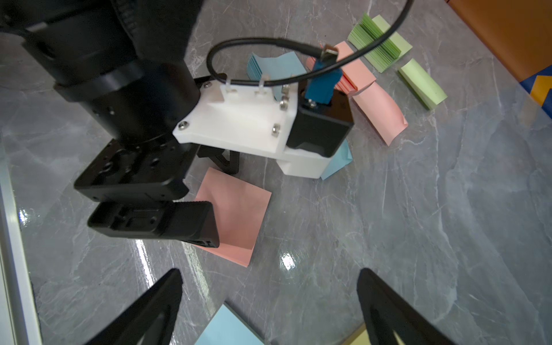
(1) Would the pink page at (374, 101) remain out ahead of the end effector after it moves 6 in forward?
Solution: Yep
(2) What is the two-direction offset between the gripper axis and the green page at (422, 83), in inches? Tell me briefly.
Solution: You'd move 8.9 in right and 2.6 in up.
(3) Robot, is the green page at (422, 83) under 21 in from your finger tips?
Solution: Yep
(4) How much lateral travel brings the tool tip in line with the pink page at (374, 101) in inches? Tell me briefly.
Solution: 5.9 in right, roughly.
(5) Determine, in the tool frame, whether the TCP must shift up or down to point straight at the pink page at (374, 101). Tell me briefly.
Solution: The gripper should go up.
